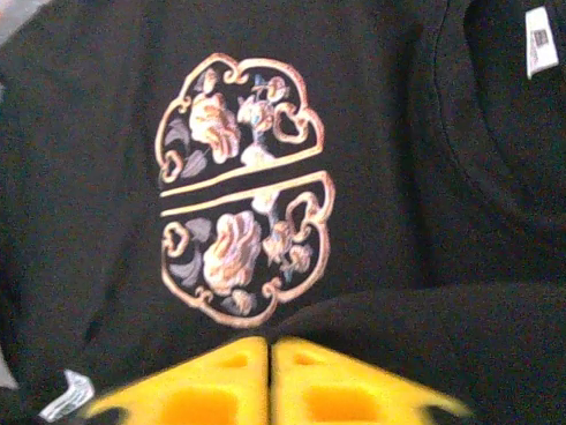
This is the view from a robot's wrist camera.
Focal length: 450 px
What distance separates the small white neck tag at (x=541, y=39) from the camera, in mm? ~158 millimetres
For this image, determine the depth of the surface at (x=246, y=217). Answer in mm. ~248 millimetres
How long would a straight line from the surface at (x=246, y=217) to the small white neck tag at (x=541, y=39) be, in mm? ~158 millimetres
